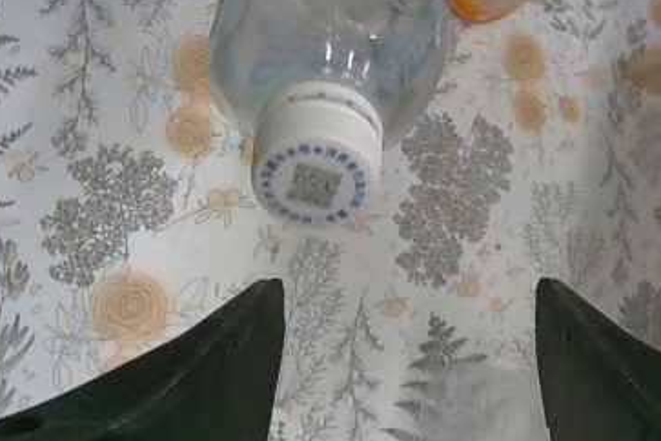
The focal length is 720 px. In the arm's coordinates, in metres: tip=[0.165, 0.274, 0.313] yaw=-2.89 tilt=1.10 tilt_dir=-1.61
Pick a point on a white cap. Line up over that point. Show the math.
White cap: at (317, 132)
Where the gripper would land: (162, 304)
Error right in the picture ≈ -0.018 m (as if seen from straight overhead; perspective puts the point's pixel right of the landing spot)
Error up in the picture ≈ 0.035 m
Picture right, in the arm's axes = (cos(yaw), sin(yaw)) = (cos(-2.89), sin(-2.89)) = (-0.969, -0.249)
Picture up, in the arm's axes = (-sin(yaw), cos(yaw)) = (0.249, -0.969)
Move = error right × picture right + error up × picture up = -0.018 × (-0.969, -0.249) + 0.035 × (0.249, -0.969) = (0.026, -0.029) m
New position = tip + move = (0.165, 0.274) + (0.026, -0.029) = (0.191, 0.245) m
Length of the move = √(0.026² + (-0.029)²) = 0.039 m
Lined up before moving (within 0.02 m)? 0.039 ≥ 0.02, so no
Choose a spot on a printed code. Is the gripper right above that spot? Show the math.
Printed code: at (314, 186)
Where the gripper would land: (162, 304)
Error right in the picture ≈ -0.015 m (as if seen from straight overhead; perspective puts the point's pixel right of the landing spot)
Error up in the picture ≈ 0.023 m
Picture right, in the arm's axes = (cos(yaw), sin(yaw)) = (cos(-2.89), sin(-2.89)) = (-0.969, -0.249)
Picture up, in the arm's axes = (-sin(yaw), cos(yaw)) = (0.249, -0.969)
Move = error right × picture right + error up × picture up = -0.015 × (-0.969, -0.249) + 0.023 × (0.249, -0.969) = (0.020, -0.019) m
New position = tip + move = (0.165, 0.274) + (0.020, -0.019) = (0.185, 0.255) m
Length of the move = √(0.020² + (-0.019)²) = 0.028 m
Lined up (within 0.02 m)? 0.028 ≥ 0.02, so no
